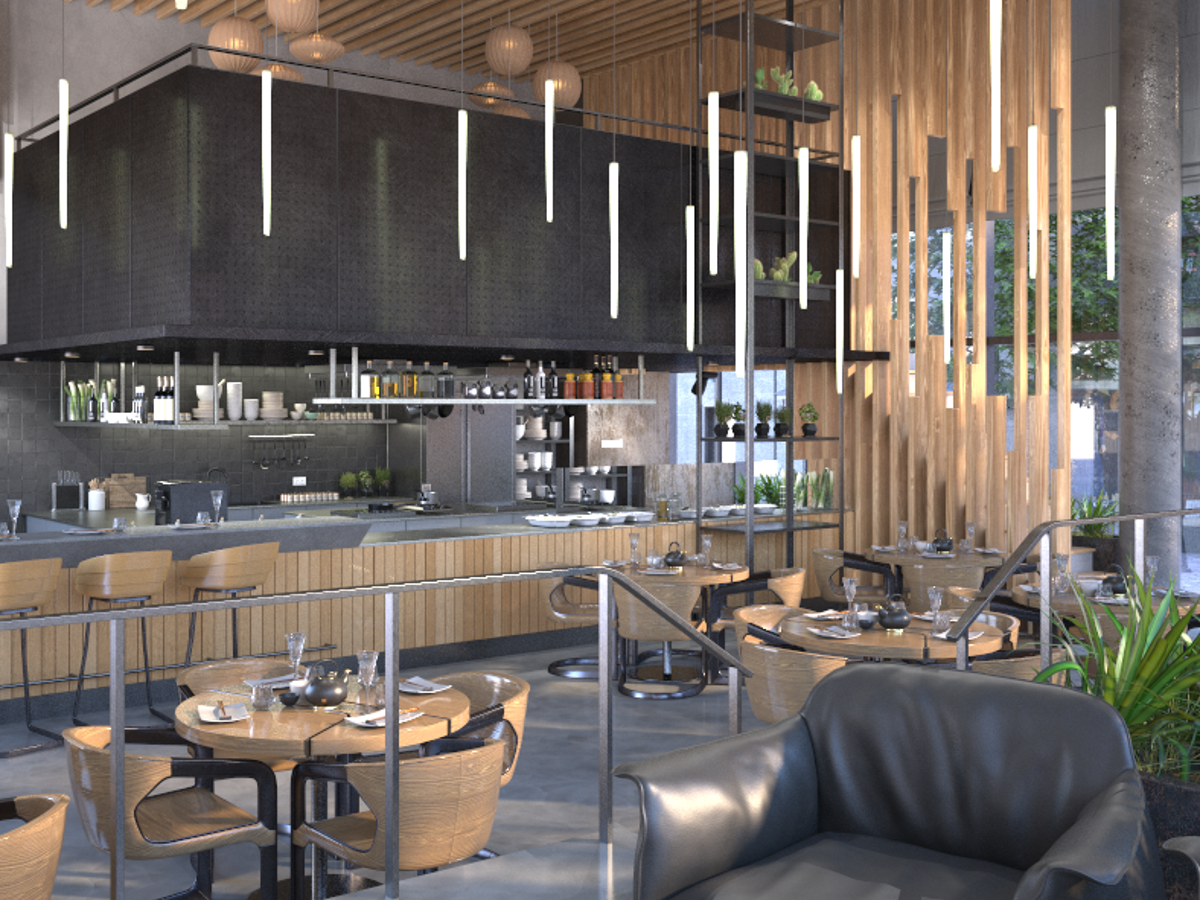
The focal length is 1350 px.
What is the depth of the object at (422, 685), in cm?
538.5
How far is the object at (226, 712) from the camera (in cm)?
491.5
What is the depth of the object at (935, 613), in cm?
667.9
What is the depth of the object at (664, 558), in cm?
982.9
